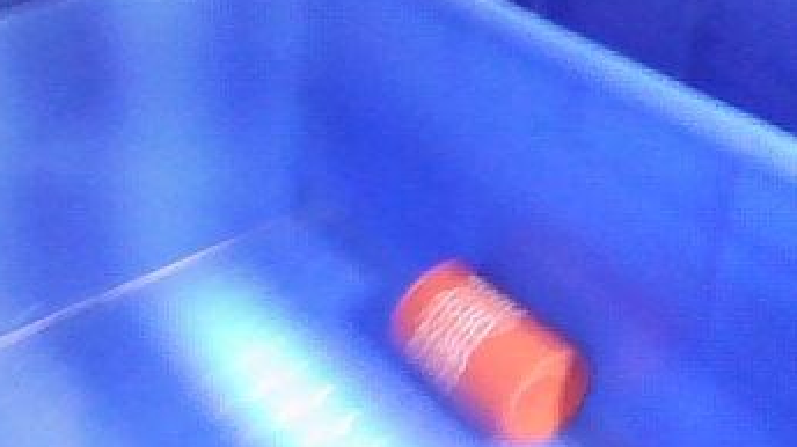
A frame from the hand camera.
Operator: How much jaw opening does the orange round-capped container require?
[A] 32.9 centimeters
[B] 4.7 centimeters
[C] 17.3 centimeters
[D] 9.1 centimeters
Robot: [B] 4.7 centimeters
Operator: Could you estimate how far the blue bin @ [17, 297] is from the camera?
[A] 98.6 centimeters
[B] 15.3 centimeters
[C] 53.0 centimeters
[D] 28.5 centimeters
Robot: [C] 53.0 centimeters
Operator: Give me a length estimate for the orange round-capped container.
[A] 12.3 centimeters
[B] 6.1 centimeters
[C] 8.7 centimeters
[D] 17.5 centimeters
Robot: [C] 8.7 centimeters
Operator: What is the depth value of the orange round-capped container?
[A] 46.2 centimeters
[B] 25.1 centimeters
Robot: [A] 46.2 centimeters
